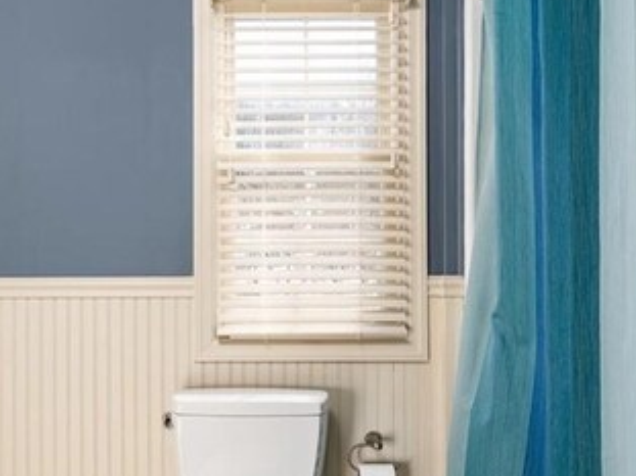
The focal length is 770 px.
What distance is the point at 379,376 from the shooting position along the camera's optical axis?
2.50m

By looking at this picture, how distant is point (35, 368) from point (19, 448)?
0.85 feet

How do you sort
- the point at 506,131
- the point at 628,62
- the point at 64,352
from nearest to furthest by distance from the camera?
1. the point at 628,62
2. the point at 506,131
3. the point at 64,352

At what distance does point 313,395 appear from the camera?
2270mm

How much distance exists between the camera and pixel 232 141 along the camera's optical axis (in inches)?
97.9

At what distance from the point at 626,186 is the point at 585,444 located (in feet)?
1.64

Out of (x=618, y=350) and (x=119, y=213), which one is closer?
(x=618, y=350)

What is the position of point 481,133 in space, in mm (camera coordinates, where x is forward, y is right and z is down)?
(2207, 447, -287)

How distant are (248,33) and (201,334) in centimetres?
98

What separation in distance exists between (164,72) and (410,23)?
2.65 feet

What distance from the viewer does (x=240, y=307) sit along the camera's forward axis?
2460 millimetres

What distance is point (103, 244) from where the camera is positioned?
2433 millimetres

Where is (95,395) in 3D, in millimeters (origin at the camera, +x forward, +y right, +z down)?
(2392, -715, 505)

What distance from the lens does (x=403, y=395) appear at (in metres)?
2.51

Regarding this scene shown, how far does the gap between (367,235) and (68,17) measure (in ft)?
3.91

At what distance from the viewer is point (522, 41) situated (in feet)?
6.26

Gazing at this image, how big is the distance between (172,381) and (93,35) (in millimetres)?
1141

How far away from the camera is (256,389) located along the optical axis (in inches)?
94.1

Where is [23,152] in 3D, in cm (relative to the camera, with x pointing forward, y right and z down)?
(241, -95, -28)

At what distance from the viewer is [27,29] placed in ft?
7.98

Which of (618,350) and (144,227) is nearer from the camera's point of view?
(618,350)

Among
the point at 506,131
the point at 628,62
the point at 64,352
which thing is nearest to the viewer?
the point at 628,62

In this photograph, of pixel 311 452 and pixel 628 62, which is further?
pixel 311 452
